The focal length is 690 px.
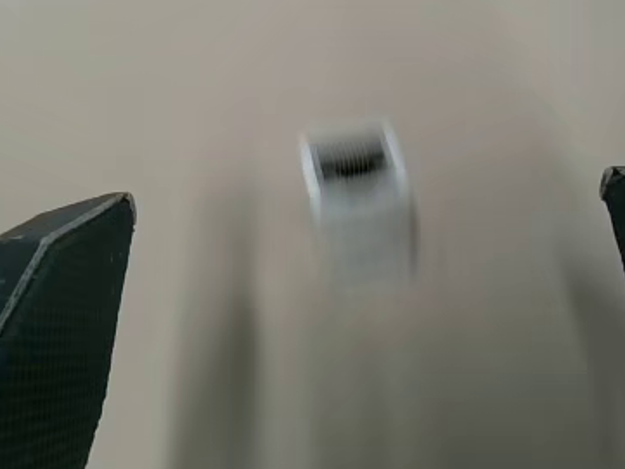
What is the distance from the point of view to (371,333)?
13.0 centimetres

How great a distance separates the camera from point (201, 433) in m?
0.124

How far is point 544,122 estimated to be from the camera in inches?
5.93

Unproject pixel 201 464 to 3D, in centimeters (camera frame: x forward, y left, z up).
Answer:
(12.0, 1.9, -3.9)

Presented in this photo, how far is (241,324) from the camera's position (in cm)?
13.5

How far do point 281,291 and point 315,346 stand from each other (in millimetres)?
14

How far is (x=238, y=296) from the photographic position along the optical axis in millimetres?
138

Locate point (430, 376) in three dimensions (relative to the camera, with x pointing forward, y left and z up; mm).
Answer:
(122, -21, -25)

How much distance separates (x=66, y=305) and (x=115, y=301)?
0.73 inches

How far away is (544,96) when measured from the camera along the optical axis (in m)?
0.157

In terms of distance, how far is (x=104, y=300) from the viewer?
0.090m

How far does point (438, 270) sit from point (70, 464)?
7.7 cm

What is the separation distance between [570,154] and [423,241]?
0.124 ft

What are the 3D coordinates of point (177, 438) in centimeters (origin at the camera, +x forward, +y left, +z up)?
(12.3, 2.4, -3.6)

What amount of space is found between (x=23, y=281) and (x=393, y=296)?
78 mm

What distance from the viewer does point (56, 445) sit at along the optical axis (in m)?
0.074

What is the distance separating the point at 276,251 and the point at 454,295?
37 mm

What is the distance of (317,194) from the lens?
0.143 metres
